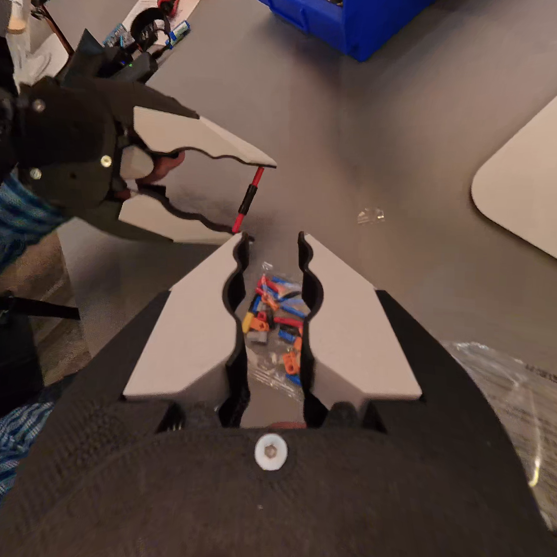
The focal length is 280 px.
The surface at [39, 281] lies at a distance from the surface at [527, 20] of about 215.8 centimeters.
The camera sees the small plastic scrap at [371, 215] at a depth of 21.7 centimeters.
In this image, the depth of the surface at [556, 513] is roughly 14.4 centimeters.
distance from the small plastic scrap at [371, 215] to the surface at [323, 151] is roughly 8.2 centimeters
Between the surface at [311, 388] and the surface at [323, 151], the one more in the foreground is the surface at [311, 388].
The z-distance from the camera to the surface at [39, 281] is 161.7 centimeters.
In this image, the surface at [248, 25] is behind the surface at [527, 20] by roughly 14.3 centimeters.
